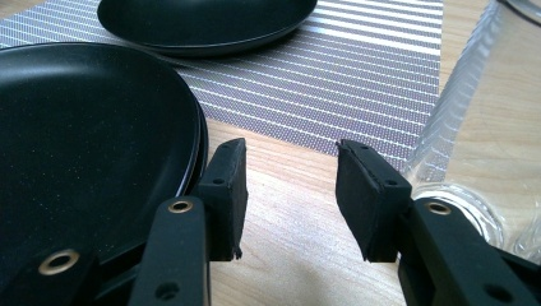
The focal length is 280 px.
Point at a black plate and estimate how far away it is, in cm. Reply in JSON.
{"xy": [186, 28], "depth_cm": 26.9}
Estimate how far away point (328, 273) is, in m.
0.129
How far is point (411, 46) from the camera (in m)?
0.258
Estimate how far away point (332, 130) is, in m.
0.187
